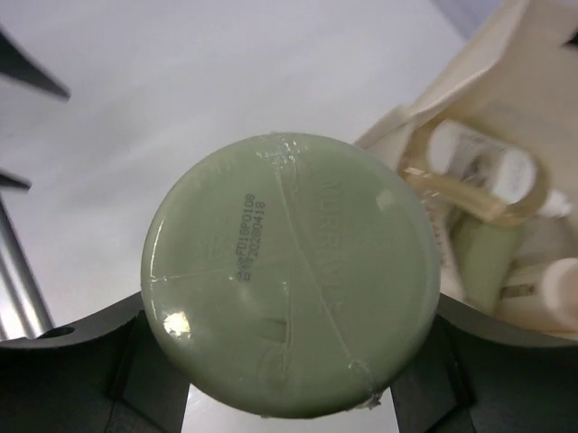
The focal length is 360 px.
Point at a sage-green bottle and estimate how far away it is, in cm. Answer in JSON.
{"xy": [289, 275], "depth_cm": 7.8}
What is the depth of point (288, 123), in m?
0.516
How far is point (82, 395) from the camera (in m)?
0.063
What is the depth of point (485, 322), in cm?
8.1
